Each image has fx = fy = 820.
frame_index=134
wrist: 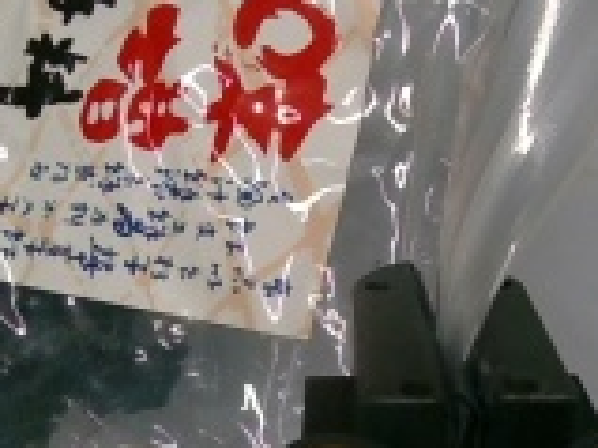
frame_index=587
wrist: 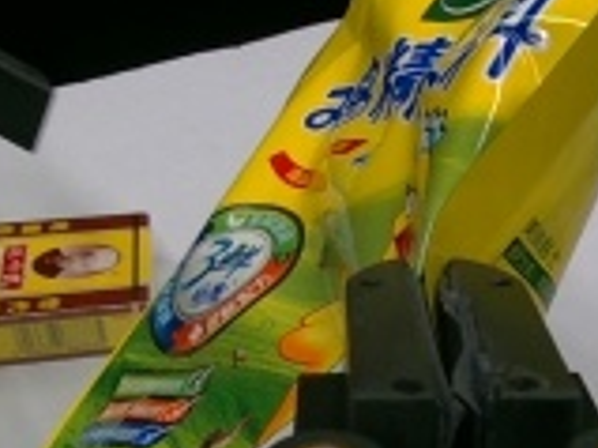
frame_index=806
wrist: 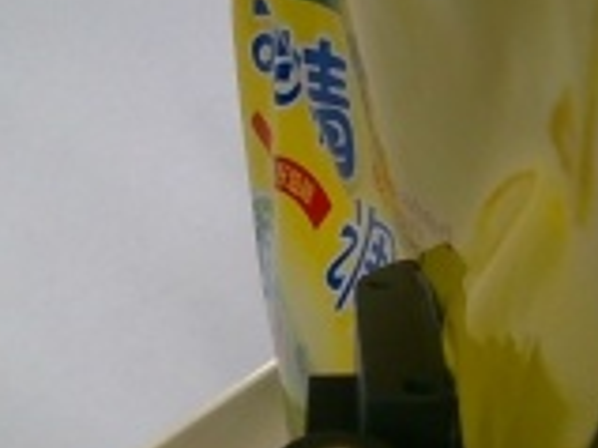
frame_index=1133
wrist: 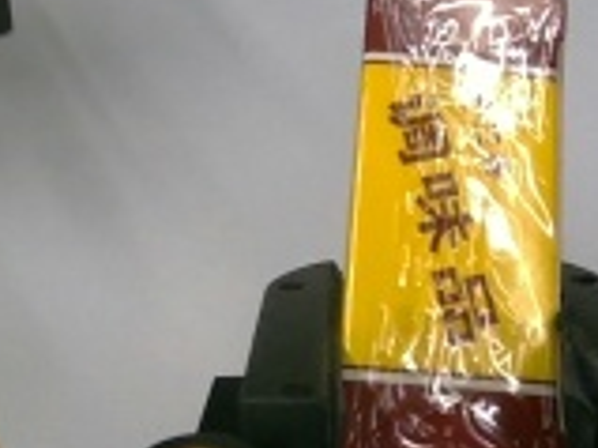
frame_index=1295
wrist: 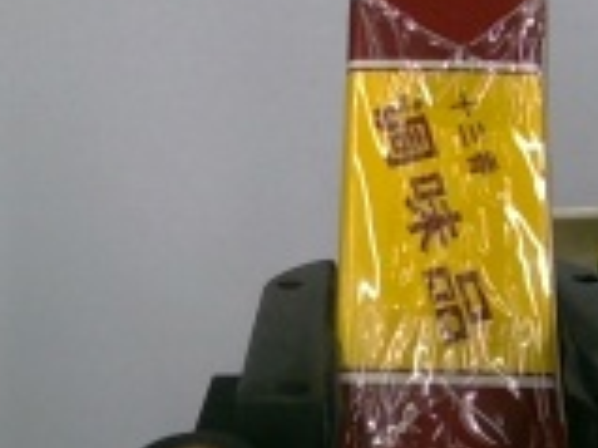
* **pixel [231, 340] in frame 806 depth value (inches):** 12.0
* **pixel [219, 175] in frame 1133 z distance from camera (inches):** 14.9
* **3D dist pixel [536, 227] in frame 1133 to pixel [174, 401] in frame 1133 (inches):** 10.0
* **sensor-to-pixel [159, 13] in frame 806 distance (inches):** 18.0
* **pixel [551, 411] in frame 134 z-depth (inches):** 2.9
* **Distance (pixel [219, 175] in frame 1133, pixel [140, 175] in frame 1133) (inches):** 1.5
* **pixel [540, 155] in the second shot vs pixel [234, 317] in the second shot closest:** pixel [540, 155] in the second shot
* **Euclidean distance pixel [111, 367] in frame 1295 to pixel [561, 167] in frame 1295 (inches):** 6.4
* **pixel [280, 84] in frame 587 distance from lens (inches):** 19.3
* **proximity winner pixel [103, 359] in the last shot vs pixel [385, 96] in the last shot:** pixel [385, 96] in the last shot
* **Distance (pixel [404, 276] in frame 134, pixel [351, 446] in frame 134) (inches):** 1.4
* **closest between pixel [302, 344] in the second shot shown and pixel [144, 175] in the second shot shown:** pixel [302, 344] in the second shot shown
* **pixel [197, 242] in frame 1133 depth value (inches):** 14.3
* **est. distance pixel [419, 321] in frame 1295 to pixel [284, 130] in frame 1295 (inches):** 7.5
